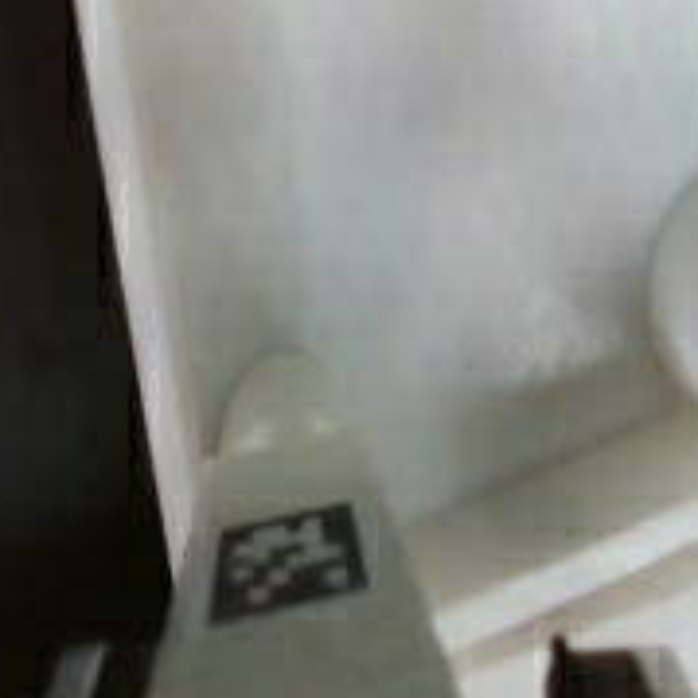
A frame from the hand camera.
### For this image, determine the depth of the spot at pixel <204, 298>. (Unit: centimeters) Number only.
14.9

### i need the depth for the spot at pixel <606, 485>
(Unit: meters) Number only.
0.167

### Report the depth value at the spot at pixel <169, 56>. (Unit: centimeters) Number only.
13.8

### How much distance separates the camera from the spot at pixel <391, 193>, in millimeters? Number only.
154

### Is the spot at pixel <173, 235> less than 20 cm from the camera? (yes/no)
yes

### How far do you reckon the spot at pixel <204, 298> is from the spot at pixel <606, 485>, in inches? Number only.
4.3

